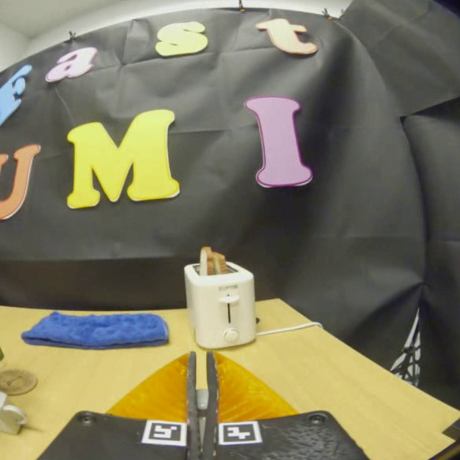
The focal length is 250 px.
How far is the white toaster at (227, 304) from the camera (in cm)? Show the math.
True span: about 12.3 cm
Edge pixels: (188, 307), (254, 302)
Span in pixels = sqrt((254 - 188)^2 + (307 - 302)^2) = 66 px
Distance from the camera = focal length * true span / span in pixels = 250 * 12.3 / 66 = 46.6 cm
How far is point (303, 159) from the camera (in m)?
0.604
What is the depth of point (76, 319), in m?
0.565
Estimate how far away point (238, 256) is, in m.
0.671
